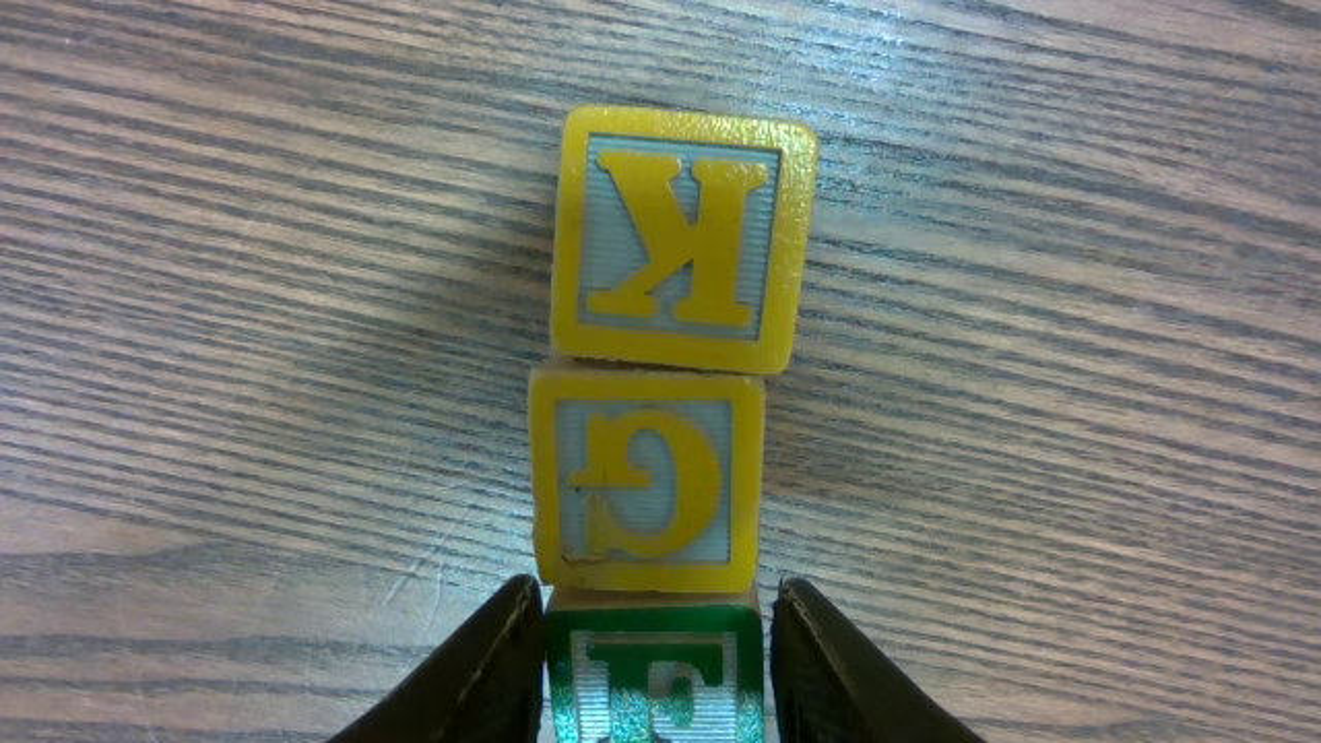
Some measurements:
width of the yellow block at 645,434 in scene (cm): 2.9
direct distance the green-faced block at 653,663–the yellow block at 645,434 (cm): 3.0
